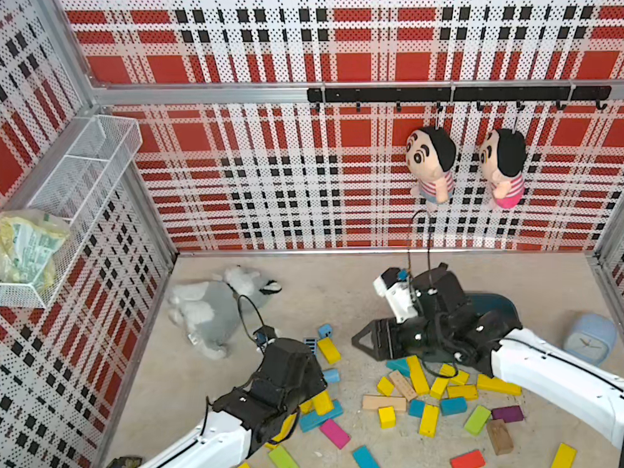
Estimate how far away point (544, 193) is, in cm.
115.0
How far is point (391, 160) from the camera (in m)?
1.08
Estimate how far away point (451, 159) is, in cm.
97.0
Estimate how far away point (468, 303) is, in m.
0.66
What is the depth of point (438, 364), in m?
1.01
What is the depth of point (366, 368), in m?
1.01
